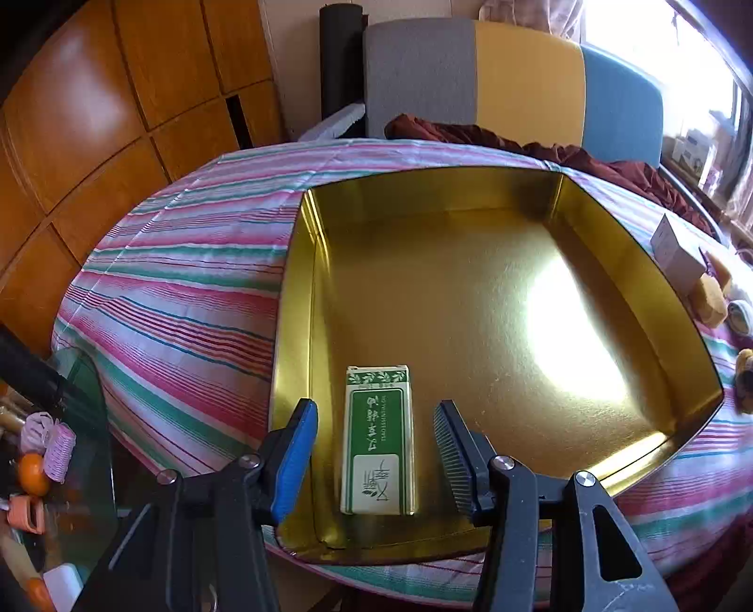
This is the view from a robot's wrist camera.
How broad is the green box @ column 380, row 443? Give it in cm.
Looks like 3.1 cm.
